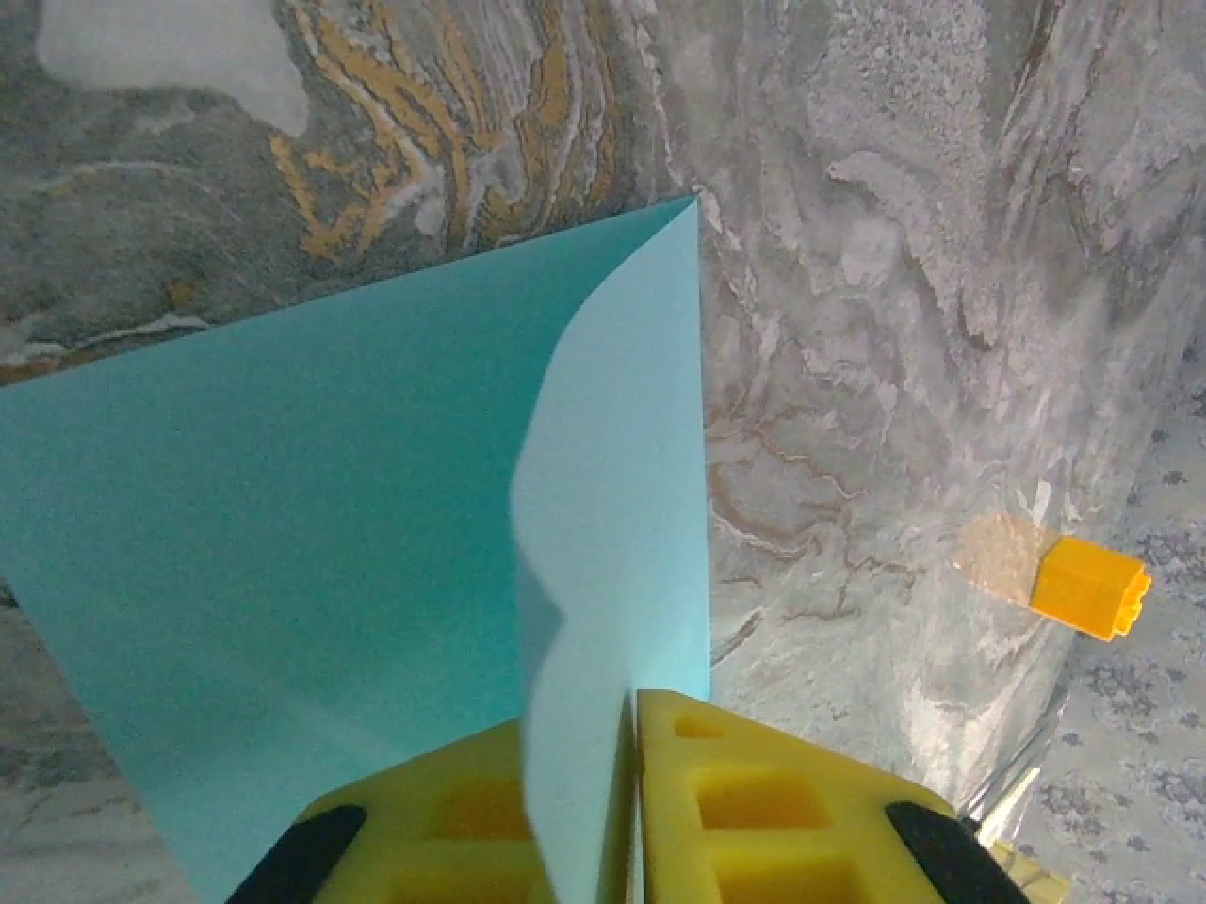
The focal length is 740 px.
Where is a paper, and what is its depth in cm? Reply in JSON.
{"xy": [257, 541], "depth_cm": 8.2}
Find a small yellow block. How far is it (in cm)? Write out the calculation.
Location: (1090, 588)
Endpoints: (1075, 627), (1105, 548)
Span in pixels = √((1105 - 1075)² + (627 - 548)²) = 85 px
Physical span ≈ 4.3 cm
Depth = focal length × physical span / span in pixels = 740 × 4.3 / 85 = 37.4 cm
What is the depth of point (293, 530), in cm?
8.5
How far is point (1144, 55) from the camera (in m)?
0.24
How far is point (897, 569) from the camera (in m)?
0.23
